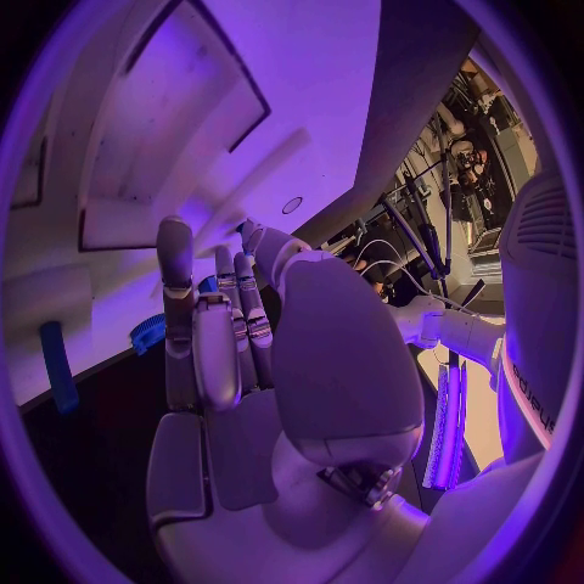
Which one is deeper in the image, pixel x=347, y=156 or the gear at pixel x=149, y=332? The gear at pixel x=149, y=332.
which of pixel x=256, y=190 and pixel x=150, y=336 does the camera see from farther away Pixel x=150, y=336.
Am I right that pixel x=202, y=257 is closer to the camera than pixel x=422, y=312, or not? Yes.
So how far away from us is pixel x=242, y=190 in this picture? About 9.4 centimetres.
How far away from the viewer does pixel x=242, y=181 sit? About 8.8 centimetres.
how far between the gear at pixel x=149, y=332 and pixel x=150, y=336 About 0.5 centimetres.
